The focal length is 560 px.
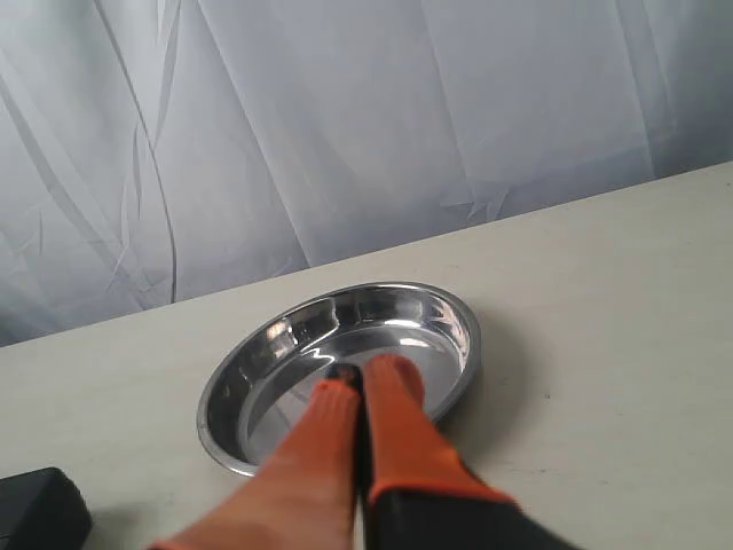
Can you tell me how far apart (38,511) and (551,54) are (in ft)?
2.203

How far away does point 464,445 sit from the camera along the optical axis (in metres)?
0.396

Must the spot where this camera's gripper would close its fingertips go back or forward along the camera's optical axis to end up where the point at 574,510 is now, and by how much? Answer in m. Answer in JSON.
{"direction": "forward", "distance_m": 0.208}

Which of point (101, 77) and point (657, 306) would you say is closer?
point (657, 306)

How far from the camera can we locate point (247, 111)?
72.0cm

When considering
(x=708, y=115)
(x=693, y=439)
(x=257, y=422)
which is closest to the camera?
(x=693, y=439)

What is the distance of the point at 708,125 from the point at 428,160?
1.099ft

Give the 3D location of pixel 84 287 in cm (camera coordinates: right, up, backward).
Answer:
(-41.6, -5.3, -84.4)

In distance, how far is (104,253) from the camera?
32.28 inches

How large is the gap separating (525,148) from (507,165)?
29 millimetres

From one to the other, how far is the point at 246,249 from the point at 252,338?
0.284m

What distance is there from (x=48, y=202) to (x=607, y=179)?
2.464ft

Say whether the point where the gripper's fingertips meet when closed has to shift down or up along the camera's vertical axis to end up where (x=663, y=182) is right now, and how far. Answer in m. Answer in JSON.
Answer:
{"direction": "up", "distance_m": 0.109}

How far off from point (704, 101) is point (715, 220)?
0.684 feet

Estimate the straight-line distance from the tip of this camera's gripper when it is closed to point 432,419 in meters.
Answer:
0.271

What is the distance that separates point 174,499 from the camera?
441 mm

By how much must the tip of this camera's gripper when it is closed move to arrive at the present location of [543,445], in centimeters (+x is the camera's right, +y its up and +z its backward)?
(11.8, -9.6, -25.5)

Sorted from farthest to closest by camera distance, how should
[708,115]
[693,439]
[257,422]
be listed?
[708,115]
[257,422]
[693,439]

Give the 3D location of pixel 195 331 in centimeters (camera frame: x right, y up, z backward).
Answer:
(-20.4, -9.7, -68.0)

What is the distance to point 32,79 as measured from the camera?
721 millimetres

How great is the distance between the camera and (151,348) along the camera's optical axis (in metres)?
0.677

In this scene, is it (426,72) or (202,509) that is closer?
(202,509)

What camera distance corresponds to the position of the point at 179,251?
0.812m

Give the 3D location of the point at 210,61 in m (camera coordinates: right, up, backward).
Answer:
(-0.190, 0.233, -0.696)

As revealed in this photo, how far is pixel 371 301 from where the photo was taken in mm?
558

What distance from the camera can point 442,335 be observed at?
50.3 centimetres

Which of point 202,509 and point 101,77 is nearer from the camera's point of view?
point 202,509
